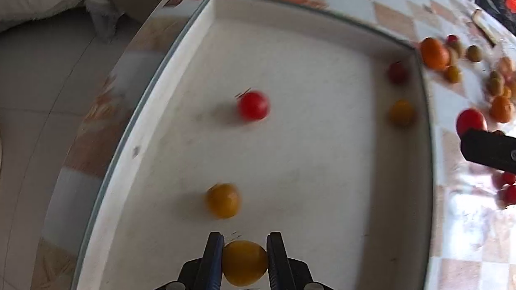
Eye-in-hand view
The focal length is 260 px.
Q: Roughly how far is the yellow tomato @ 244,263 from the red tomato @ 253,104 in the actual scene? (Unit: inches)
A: 4 in
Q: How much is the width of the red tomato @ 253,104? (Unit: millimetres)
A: About 23 mm, judging by the image.
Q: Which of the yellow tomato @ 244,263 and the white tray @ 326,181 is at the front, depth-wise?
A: The closer one is the yellow tomato.
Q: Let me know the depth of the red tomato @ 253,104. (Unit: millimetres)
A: That's 171 mm.
